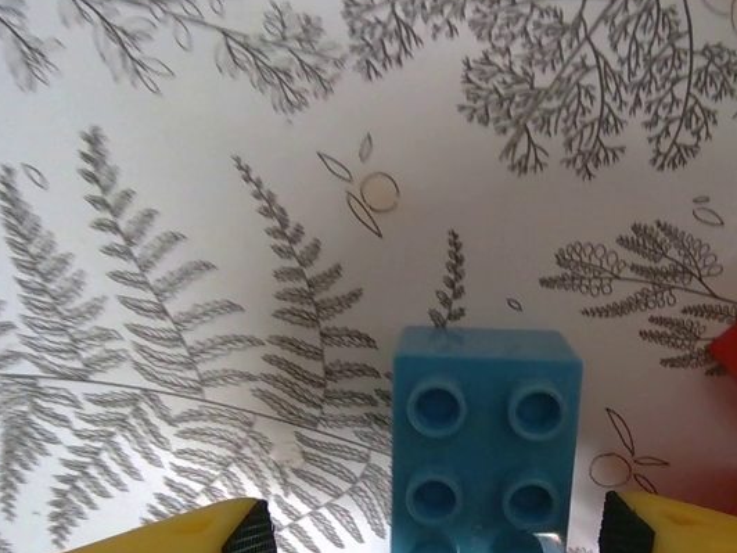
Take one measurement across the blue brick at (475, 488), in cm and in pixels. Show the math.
Physical span ≈ 3.0 cm
Edge pixels: (392, 486), (571, 491)
Span in pixels = √((571 - 392)² + (491 - 486)²) = 179 px
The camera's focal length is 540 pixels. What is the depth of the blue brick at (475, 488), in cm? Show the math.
Distance from the camera = focal length · physical span / span in pixels = 540 · 3.0 / 179 = 9.1 cm
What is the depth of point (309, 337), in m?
0.11
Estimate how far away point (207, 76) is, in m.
0.10
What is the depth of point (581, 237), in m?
0.10
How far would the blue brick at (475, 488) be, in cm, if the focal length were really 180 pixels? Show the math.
Distance from the camera = focal length · physical span / span in pixels = 180 · 3.0 / 179 = 3.0 cm
